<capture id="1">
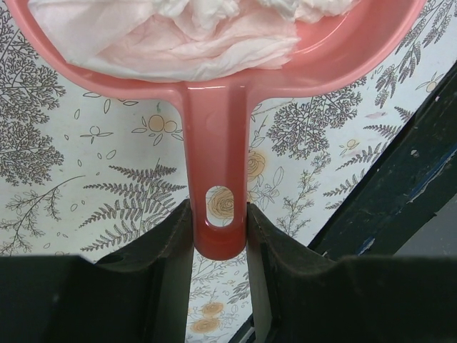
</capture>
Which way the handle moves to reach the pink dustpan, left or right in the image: right.
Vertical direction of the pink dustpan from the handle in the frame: up
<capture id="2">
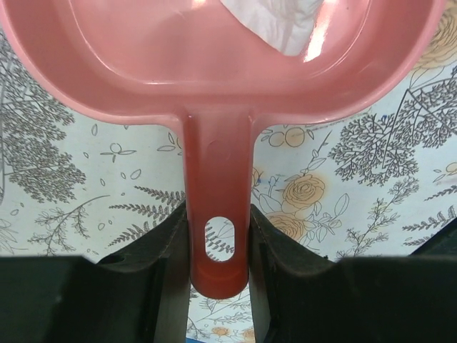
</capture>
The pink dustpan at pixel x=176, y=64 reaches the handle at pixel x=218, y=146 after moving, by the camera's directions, 1.9 cm to the right, 3.8 cm down and 1.6 cm back.
